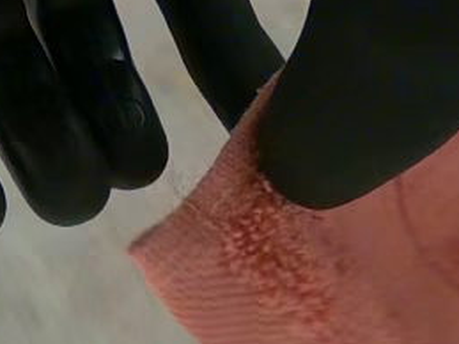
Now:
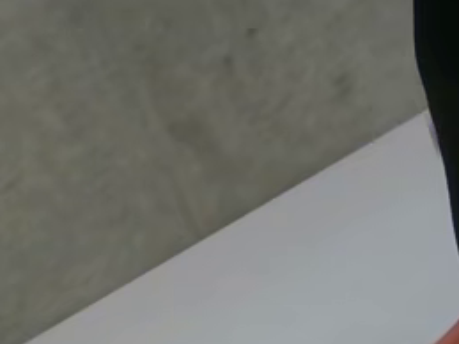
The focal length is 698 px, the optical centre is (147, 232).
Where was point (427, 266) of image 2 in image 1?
out of view
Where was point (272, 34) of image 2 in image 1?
out of view
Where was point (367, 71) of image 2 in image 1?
out of view
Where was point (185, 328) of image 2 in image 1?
out of view
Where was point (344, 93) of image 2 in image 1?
out of view
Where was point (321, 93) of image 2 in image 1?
out of view
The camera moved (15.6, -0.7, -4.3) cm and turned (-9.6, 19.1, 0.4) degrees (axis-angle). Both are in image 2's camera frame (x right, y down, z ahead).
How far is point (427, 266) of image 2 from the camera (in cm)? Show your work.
In image 1: out of view, so can't triangulate
Depth: about 45.6 cm
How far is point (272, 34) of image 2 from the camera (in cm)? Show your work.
In image 1: out of view, so can't triangulate
Depth: about 72.3 cm
